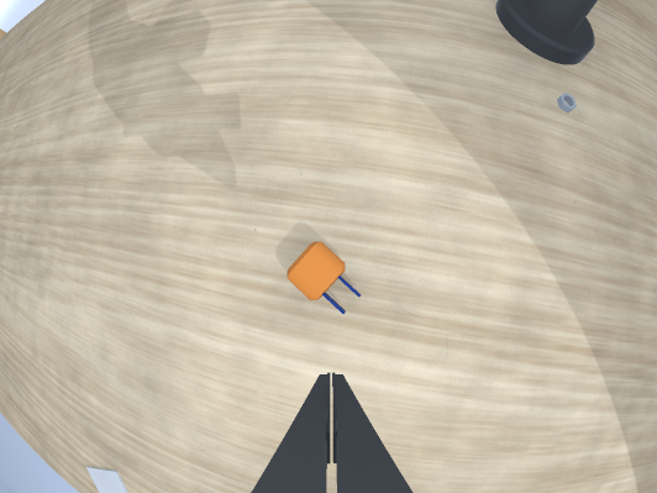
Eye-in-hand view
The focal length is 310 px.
**Question:** How much further away from here is the tile at (114, 491) than the nut at (568, 100) in m?
**Answer:** 0.025

**Question:** Please report the distance between the lens and the plug at (318, 273). In m, please.
**Answer:** 0.166

**Question:** Which is nearer to the camera, would you say: pixel (121, 330) or pixel (38, 240)?
**Answer:** pixel (121, 330)

**Question:** What distance is there between the plug at (318, 273) and the tile at (114, 491) in m?
**Answer:** 0.311

